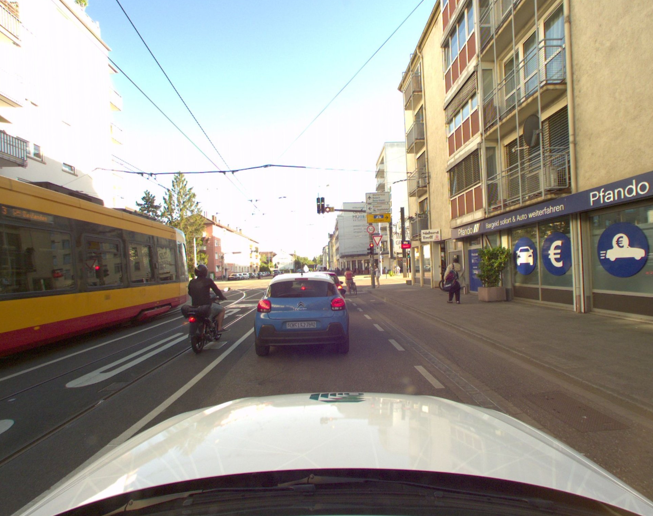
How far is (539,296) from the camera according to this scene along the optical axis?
32.3ft

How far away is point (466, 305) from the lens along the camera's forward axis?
10.6 m

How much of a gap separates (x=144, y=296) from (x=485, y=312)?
992 cm

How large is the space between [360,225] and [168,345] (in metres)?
68.9

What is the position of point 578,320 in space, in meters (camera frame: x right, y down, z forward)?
(5.50, 1.35, 7.07)

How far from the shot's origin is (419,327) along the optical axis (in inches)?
325

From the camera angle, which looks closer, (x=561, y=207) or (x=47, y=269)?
(x=561, y=207)

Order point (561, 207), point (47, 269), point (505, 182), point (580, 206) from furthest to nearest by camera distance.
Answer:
point (505, 182)
point (47, 269)
point (561, 207)
point (580, 206)

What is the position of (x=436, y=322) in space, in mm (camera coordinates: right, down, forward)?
(2986, 1708, 8835)

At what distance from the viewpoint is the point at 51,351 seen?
6984 millimetres

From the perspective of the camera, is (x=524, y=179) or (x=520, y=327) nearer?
(x=520, y=327)

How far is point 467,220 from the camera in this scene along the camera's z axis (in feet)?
42.4

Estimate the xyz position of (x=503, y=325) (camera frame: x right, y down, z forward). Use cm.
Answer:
(393, 149, 724)

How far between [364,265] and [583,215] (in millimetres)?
62370

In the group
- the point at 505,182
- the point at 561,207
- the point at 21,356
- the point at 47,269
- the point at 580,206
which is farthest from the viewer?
the point at 505,182

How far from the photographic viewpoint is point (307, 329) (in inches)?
222

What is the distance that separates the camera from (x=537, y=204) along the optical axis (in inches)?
354

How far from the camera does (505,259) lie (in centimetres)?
1090

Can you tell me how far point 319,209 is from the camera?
2333 cm

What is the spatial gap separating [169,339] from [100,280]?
2.36 meters

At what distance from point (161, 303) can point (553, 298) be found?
1213 cm

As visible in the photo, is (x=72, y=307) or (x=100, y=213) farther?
(x=100, y=213)

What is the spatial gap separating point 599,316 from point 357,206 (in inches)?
2693
